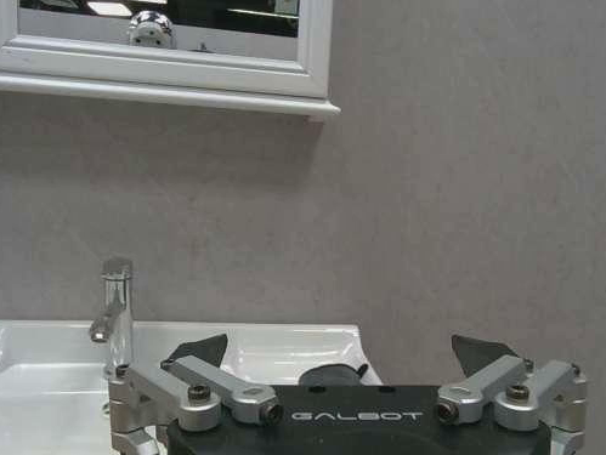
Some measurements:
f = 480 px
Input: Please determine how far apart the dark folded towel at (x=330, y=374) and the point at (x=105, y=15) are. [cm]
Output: 62.3 cm
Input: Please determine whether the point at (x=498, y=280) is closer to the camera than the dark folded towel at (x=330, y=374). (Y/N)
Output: N
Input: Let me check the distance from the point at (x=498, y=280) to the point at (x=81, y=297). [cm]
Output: 77.2 cm
